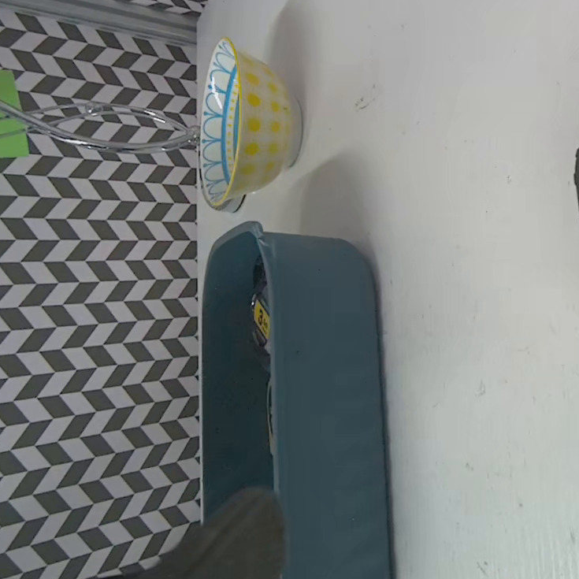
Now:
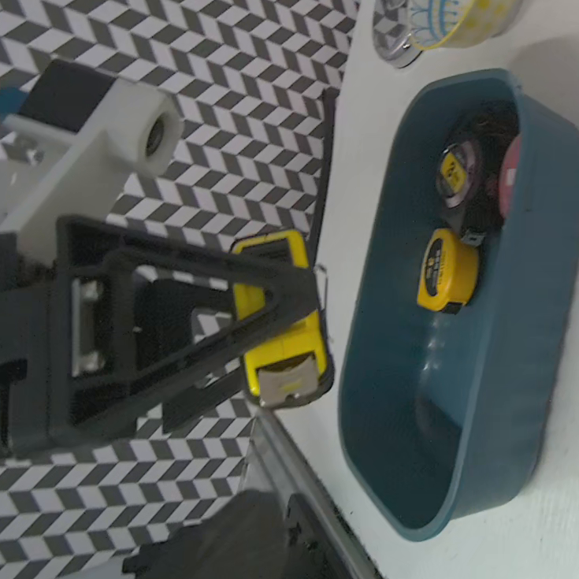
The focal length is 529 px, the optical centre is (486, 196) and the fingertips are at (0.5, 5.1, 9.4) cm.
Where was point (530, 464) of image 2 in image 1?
out of view
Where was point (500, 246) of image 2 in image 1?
[273, 390]
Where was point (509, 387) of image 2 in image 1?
[328, 526]
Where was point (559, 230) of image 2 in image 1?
[349, 351]
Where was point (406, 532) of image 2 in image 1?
out of view
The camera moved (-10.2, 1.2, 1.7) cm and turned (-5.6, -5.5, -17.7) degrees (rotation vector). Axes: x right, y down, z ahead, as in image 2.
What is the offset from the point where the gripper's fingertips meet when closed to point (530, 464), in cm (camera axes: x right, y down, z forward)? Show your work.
Same point in image 1: out of view, so can't triangulate
Depth by eye ≈ 28.2 cm
Right of the camera ≈ 2.3 cm
Down from the camera ≈ 13.3 cm
Offset = (right, down, depth) − fingertips = (2.3, 13.3, 28.2) − (0.5, 5.1, 9.4) = (1.8, 8.2, 18.8) cm
Between the fingers? no
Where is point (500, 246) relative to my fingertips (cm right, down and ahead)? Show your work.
Same point in image 1: (273, 390)
Lens distortion: small
Corrected for the turn = (273, 390) rotated by (5.6, 5.5, 17.7) degrees = (296, 267)
Parallax in x = 296 − 500 = -204 px
Pixels from centre = 296 − 486 = -190 px
Depth = (focal length × move right − pixels from centre × move ahead) / parallax = (529 × (-10.2) − (-190) × 1.7) / (-204) = (-5395.8 − (-323)) / (-204) = -5072.8 / (-204) = 24.9 cm
Right of the camera ≈ 0.6 cm
Down from the camera ≈ 2.2 cm
Offset = (right, down, depth) − fingertips = (0.6, 2.2, 24.9) − (0.5, 5.1, 9.4) = (0.1, -2.9, 15.5) cm
Between the fingers? no
